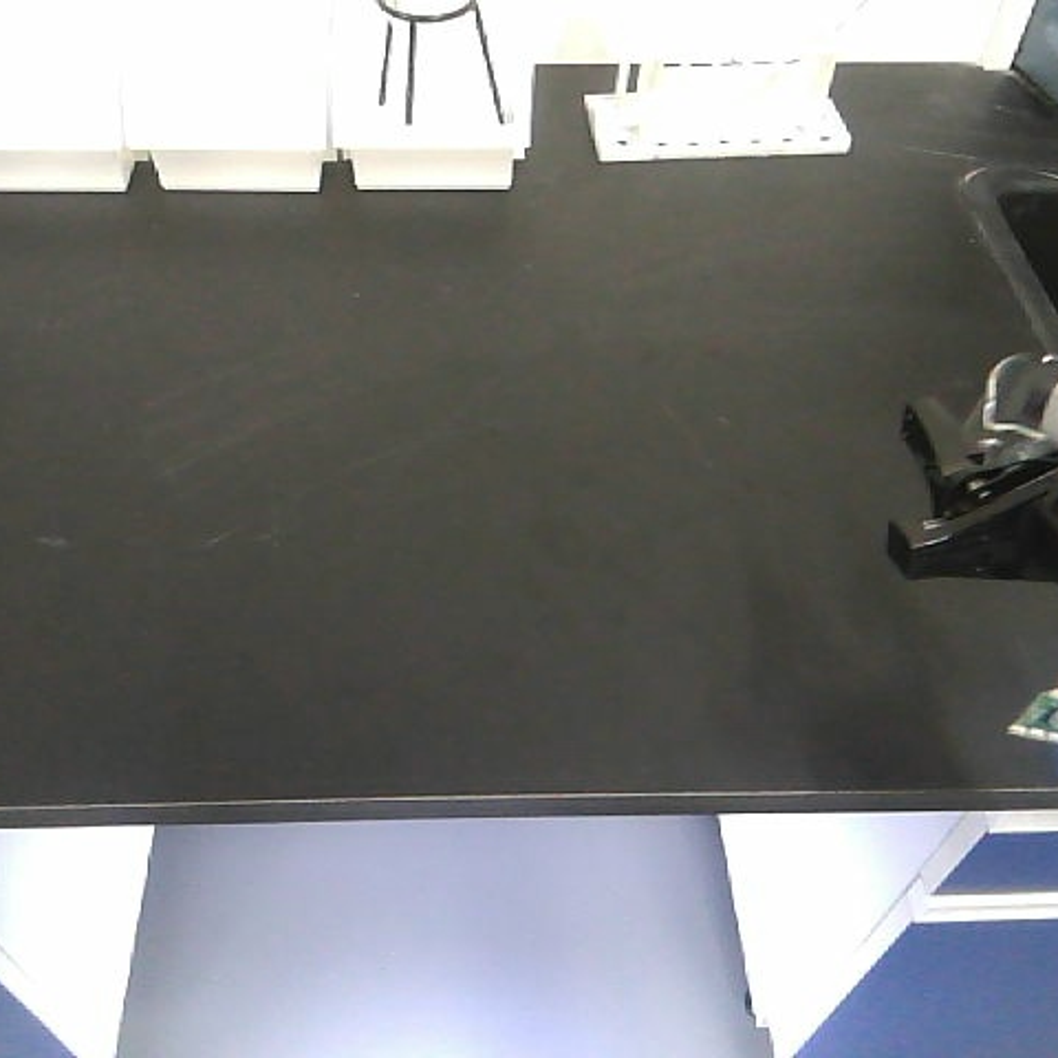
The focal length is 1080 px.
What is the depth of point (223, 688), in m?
0.596
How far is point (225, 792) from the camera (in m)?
0.560
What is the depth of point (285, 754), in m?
0.572
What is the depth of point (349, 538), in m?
0.663
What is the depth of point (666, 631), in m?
0.618
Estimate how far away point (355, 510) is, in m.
0.679
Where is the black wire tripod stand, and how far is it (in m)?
(411, 45), 1.005 m
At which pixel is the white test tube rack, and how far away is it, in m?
(765, 106), 0.943 m
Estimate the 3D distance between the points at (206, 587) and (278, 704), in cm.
9.5
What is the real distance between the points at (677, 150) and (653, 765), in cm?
59.5
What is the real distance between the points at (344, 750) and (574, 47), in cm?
75.7
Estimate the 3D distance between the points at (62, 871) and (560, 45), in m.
0.883
